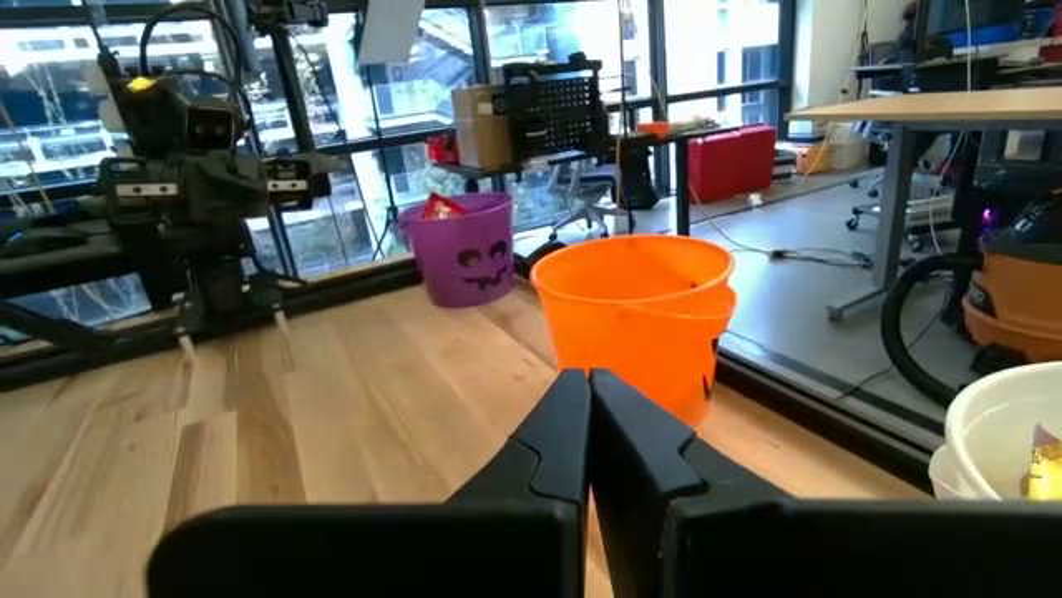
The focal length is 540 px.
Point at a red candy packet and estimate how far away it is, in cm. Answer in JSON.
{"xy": [443, 208], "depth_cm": 69.5}
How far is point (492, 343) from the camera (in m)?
0.566
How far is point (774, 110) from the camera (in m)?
4.899
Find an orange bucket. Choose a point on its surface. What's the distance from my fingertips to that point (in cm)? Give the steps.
Where the fingertips would meet: at (593, 390), depth ≈ 10.9 cm
Orange bucket: at (666, 321), depth ≈ 32.8 cm
Ahead = object depth - fingertip depth = 32.8 - 10.9 = 21.9 cm
Right of the fingertips ≈ 6.5 cm
Down from the fingertips ≈ -0.5 cm
Distance = √(ahead² + right² + down²) = √(21.9² + 6.5² + (-0.5)²) = 22.8 cm
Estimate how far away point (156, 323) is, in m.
0.683
